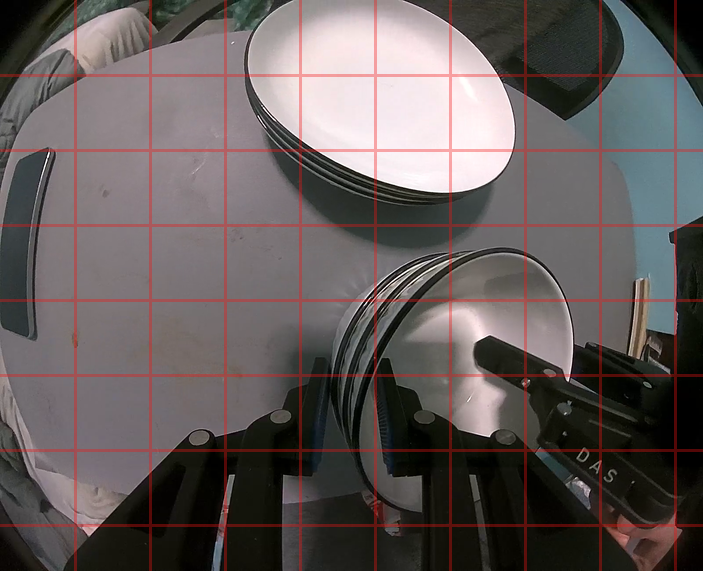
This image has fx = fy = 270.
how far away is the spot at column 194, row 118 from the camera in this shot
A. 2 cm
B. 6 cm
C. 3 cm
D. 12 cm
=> D
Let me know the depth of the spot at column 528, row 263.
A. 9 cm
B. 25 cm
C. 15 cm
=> A
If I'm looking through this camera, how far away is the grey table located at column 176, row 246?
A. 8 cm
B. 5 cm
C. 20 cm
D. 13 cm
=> D
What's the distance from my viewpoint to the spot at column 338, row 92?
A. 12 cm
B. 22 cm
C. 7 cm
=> A
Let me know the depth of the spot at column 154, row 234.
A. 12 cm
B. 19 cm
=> A
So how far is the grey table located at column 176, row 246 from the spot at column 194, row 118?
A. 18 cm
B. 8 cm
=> B
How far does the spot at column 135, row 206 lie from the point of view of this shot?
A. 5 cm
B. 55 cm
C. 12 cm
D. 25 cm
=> C
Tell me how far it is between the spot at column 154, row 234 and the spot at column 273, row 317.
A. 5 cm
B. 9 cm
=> B
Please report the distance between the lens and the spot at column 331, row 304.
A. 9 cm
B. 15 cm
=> B
